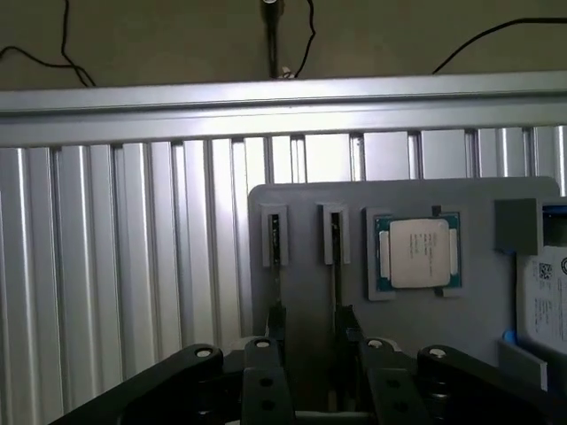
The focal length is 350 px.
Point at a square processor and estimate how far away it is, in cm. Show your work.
Position in the image: (418, 252)
Opposite edges: (377, 254), (458, 250)
Size in pixels = sqrt((458 - 377)^2 + (254 - 250)^2) = 81 px
Actual size ≈ 5.1 cm
Distance from the camera = focal length * actual size / size in pixels = 350 * 5.1 / 81 = 22.0 cm
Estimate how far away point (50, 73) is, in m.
1.03
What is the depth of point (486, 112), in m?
0.24
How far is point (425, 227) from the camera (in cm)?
21.4
